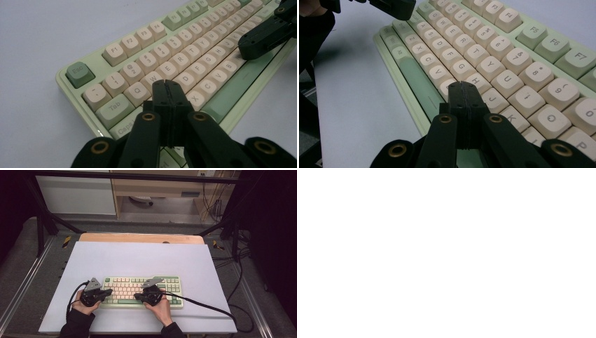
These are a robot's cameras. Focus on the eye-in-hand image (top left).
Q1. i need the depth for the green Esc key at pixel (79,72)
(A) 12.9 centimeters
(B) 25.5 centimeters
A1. A

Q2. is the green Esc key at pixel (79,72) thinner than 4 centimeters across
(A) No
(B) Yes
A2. B

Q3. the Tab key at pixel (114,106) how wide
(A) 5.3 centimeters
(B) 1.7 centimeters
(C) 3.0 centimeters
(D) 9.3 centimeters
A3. B

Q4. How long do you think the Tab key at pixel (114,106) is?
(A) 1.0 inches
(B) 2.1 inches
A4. A

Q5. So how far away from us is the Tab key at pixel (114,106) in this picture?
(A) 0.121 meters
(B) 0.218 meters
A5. A

